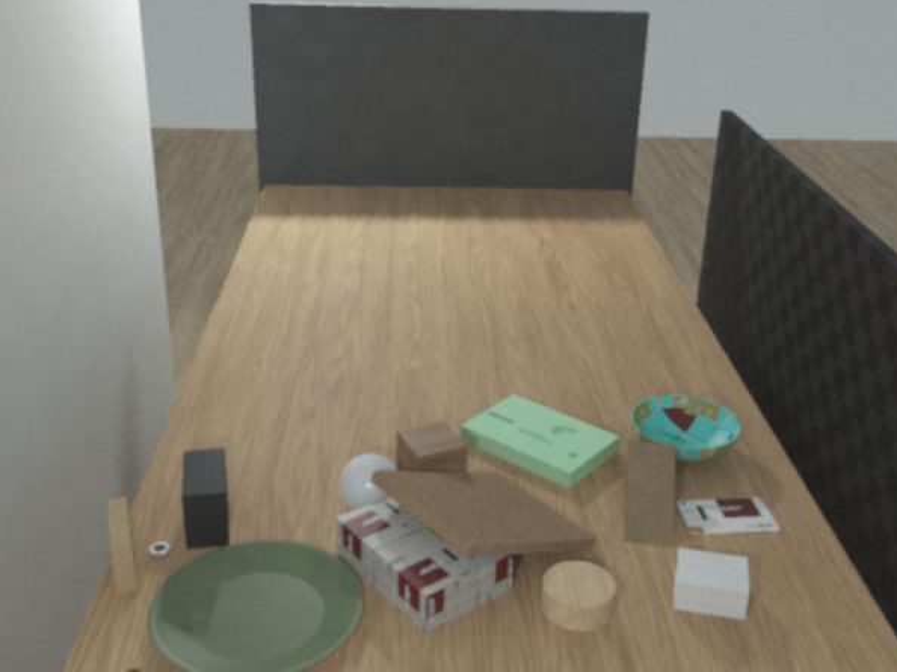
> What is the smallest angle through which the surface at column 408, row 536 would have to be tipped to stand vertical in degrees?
90
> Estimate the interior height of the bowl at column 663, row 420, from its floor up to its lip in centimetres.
3.0
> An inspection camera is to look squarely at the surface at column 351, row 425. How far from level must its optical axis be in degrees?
90
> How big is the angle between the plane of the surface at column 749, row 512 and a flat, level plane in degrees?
0
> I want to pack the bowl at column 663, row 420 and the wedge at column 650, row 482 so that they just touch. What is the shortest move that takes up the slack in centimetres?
0.8
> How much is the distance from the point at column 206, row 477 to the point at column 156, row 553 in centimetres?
7.6
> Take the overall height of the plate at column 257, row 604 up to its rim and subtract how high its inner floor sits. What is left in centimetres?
1.1
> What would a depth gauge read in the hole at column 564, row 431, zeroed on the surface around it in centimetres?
0.4
